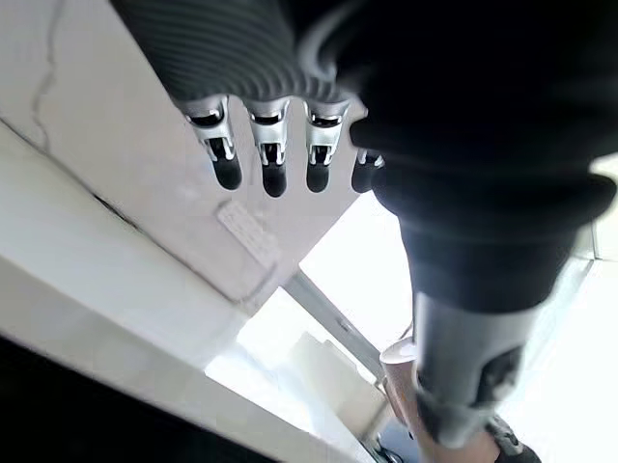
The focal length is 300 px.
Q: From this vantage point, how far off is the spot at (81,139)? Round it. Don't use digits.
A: Sixty-three centimetres
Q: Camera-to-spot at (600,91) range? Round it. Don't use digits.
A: Five centimetres
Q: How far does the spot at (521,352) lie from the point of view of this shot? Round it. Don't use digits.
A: Nine centimetres
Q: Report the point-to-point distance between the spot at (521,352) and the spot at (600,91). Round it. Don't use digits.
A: Seven centimetres
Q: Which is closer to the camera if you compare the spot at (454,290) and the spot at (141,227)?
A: The spot at (454,290)
